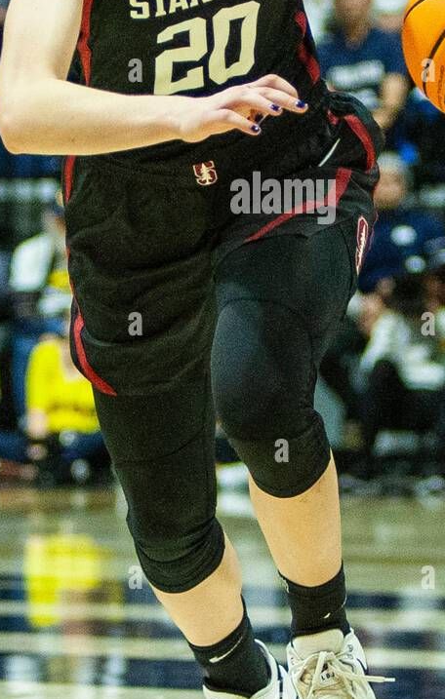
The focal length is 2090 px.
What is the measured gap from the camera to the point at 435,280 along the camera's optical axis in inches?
433

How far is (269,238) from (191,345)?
26 centimetres

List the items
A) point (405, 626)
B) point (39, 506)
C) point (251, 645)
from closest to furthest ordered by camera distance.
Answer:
point (251, 645) → point (405, 626) → point (39, 506)

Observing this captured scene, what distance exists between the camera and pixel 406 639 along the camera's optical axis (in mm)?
6485

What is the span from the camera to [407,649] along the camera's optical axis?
627 centimetres

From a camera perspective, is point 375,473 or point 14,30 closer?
point 14,30

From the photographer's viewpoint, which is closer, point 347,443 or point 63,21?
point 63,21

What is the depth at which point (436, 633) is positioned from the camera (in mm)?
6599

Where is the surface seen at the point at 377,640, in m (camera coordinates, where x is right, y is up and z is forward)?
(0.48, -0.90, 6.46)

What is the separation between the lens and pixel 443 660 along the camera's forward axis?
605 cm

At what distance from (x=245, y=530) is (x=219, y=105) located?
6.33 metres

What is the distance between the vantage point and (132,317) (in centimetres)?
400

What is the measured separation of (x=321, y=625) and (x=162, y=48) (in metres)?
1.19

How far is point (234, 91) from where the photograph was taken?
131 inches

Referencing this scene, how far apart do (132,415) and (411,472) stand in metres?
7.18

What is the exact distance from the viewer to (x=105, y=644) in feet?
21.0

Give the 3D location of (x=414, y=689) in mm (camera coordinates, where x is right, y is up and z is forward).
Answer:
(506, -898, 5556)

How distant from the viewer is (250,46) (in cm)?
403

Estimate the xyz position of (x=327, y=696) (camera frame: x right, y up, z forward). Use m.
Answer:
(0.21, -0.69, 4.18)

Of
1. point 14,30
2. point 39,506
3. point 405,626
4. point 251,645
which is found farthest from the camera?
point 39,506

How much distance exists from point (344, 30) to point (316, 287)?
795 cm

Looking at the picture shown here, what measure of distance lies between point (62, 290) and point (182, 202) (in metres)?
7.69

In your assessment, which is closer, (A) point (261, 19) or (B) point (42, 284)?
(A) point (261, 19)
